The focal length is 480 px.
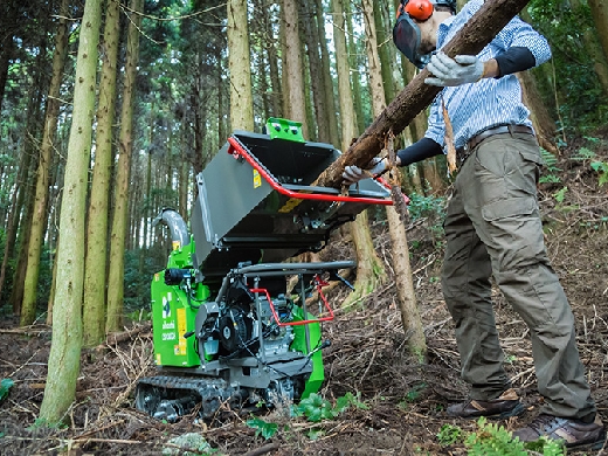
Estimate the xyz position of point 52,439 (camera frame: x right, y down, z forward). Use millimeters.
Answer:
(-1407, 1181, 2730)

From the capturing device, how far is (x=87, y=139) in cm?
399

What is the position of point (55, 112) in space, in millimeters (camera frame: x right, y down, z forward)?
(-4875, -2263, 9593)

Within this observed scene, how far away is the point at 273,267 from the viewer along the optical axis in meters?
3.03

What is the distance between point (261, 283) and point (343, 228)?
22.7 feet

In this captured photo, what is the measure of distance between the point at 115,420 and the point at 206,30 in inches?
631

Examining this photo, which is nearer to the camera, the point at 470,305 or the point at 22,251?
the point at 470,305

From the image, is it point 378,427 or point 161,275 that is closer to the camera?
point 378,427

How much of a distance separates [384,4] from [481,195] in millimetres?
14067

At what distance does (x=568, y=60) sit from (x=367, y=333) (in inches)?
420

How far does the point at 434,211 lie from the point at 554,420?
6.13 m

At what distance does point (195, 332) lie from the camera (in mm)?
3409

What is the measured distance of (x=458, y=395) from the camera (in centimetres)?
320

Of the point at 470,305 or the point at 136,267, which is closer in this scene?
the point at 470,305

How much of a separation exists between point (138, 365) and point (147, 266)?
819 inches

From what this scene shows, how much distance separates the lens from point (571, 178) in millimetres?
6809

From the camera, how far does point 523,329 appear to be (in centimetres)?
455

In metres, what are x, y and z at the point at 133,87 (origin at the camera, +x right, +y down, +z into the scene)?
(-3.29, -2.73, 9.40)

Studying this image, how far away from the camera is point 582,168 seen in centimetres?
679

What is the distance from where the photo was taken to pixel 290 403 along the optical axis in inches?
114

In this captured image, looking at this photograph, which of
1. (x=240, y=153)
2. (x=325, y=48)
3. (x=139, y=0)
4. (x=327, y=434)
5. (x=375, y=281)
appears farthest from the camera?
(x=325, y=48)

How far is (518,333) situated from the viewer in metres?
4.51

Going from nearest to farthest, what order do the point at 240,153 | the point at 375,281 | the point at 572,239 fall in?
the point at 240,153
the point at 572,239
the point at 375,281
